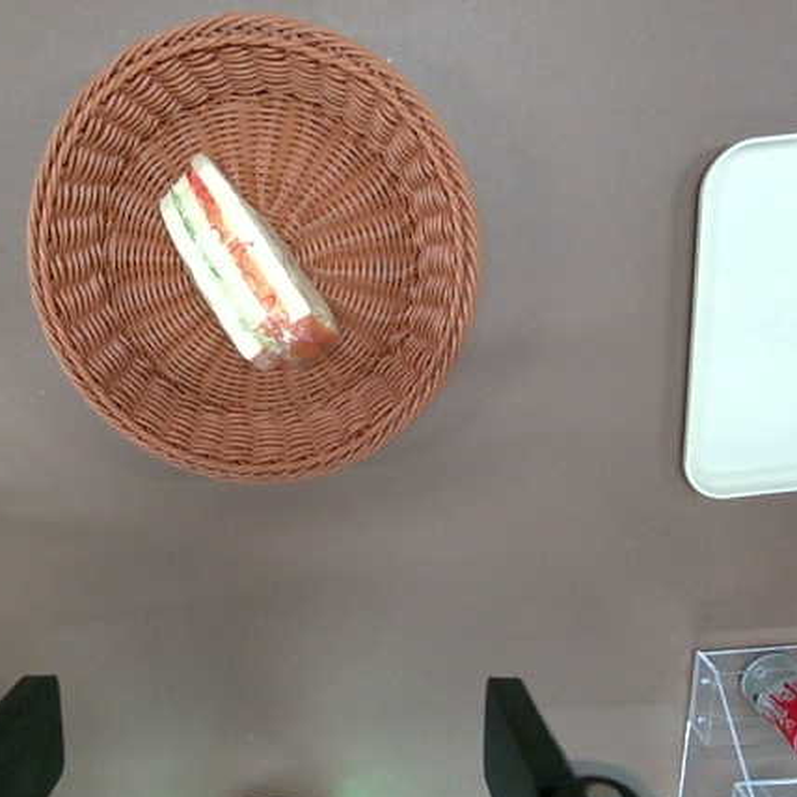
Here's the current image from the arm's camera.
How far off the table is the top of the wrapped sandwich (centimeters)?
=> 13
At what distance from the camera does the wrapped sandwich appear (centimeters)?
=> 41
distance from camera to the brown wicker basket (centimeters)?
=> 49
